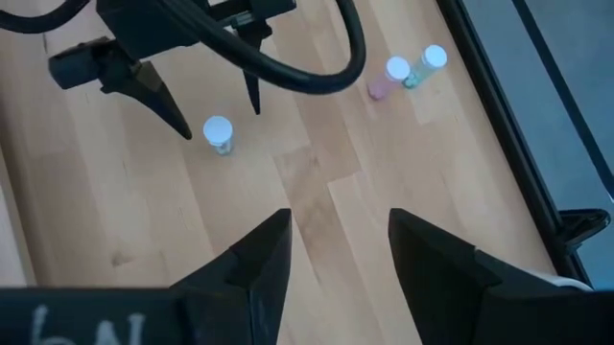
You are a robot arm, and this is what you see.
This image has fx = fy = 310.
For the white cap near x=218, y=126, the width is 0.027 meters.
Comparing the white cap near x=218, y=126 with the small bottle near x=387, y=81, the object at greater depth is the small bottle.
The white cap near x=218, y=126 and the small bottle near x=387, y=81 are 0.189 meters apart.
